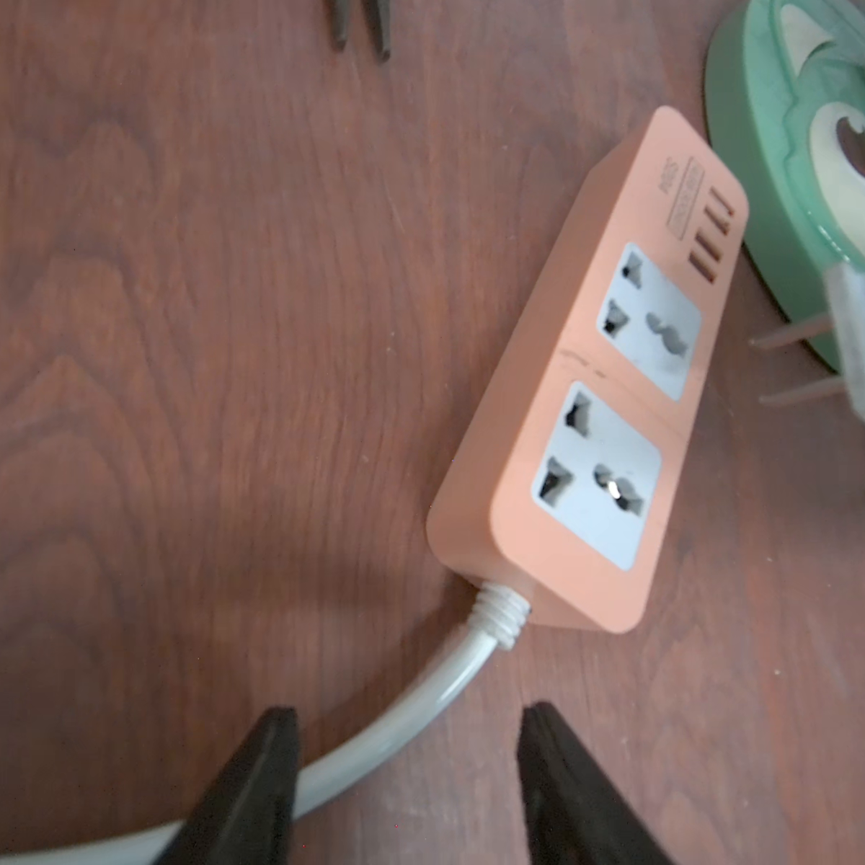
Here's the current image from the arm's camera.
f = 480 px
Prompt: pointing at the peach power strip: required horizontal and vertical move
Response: right by 32 mm and up by 27 mm

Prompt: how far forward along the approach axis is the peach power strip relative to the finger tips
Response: about 30 mm

